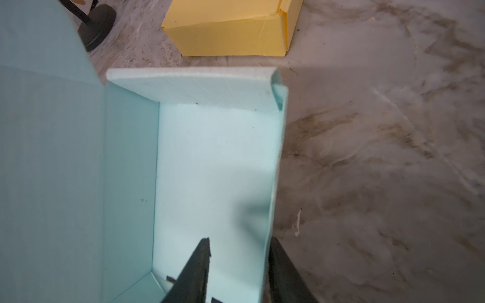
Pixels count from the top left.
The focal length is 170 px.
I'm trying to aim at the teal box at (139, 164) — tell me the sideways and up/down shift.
Left: 7.9 cm / up: 1.5 cm
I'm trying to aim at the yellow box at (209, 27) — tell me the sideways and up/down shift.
Left: 2.8 cm / up: 11.4 cm
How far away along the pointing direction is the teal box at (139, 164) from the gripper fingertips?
5.8 cm
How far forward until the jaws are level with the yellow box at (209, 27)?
15.5 cm
